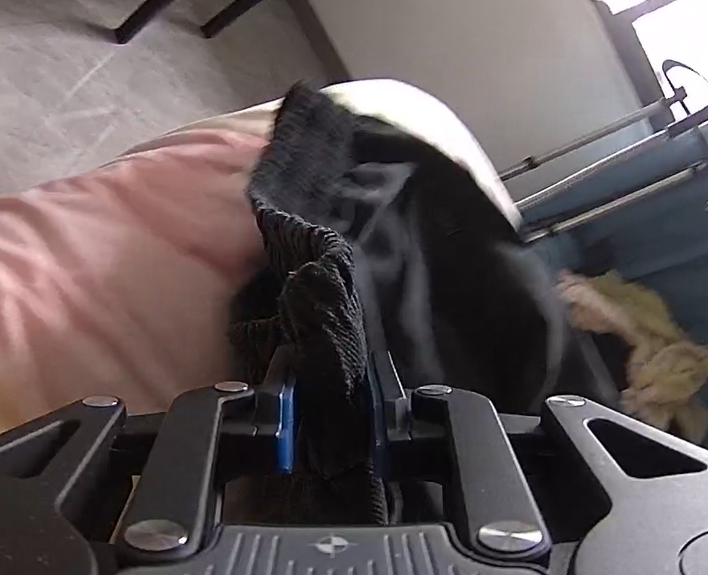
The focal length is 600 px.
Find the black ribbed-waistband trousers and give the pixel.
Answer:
(333,315)

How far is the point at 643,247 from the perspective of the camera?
166.8 centimetres

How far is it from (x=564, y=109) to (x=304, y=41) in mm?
846

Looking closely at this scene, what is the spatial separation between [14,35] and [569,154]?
1.367 meters

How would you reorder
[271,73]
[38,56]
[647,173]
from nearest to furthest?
[38,56] < [647,173] < [271,73]

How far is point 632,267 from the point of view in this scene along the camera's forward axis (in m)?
1.699

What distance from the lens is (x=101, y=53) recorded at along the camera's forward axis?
1.062m

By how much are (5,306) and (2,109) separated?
833 mm

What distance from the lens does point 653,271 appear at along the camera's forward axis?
168.3 cm

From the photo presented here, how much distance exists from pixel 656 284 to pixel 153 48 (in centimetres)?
155.4

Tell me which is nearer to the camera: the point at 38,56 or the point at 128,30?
the point at 38,56

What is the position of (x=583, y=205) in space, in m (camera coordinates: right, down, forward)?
(0.582, -0.198, 1.445)

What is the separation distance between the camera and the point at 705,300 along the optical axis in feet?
5.423

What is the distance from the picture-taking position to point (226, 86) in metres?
1.388

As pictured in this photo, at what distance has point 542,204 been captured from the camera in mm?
1528

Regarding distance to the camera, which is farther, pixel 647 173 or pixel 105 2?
pixel 647 173

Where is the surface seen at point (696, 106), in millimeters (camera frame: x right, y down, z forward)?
(848, -420, 1262)

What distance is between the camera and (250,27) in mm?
1558
